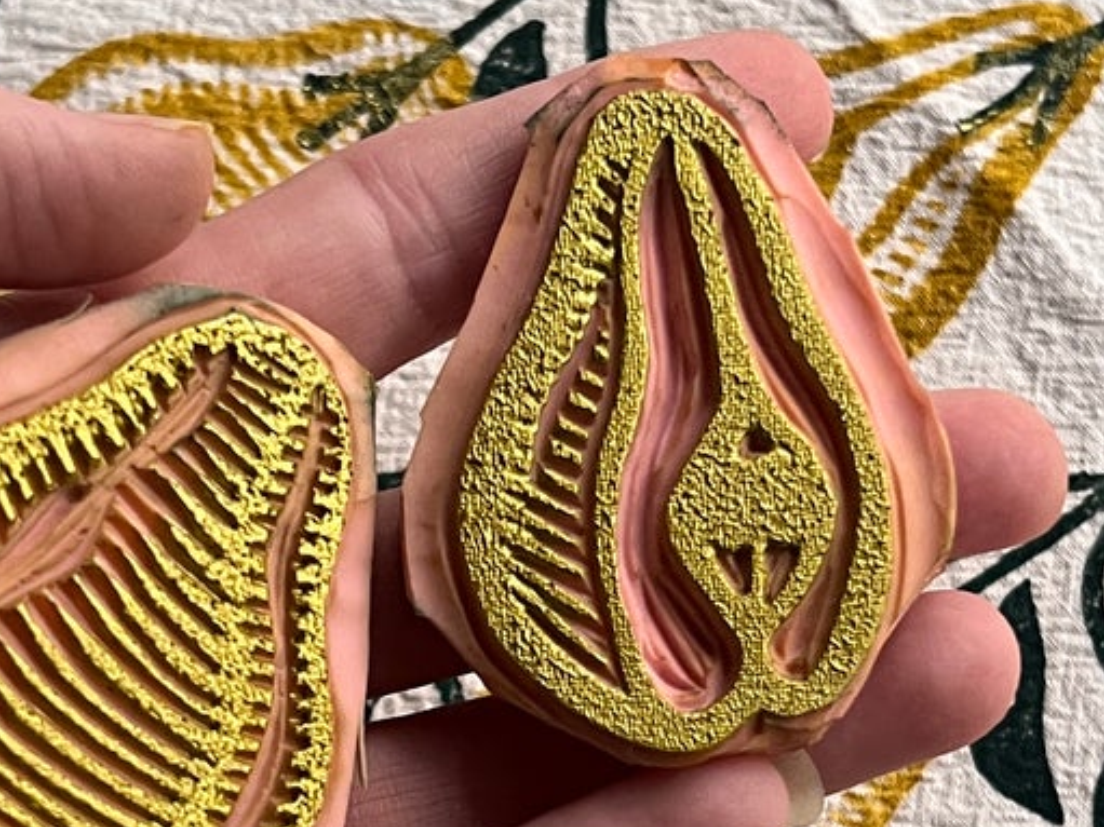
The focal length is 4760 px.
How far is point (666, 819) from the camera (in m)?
0.427
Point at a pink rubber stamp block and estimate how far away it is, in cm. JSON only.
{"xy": [87, 635], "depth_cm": 41.9}
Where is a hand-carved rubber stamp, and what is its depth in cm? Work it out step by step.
Location: (675, 435)
Edge pixels: (657, 61), (690, 758)
Span in the image = sqrt((690 - 657)^2 + (758 - 61)^2) = 698 px
True span ≈ 6.3 cm
Distance = focal length * true span / span in the image = 4760 * 6.3 / 698 = 43.0 cm
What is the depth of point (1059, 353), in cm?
47.3
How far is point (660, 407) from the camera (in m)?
0.432
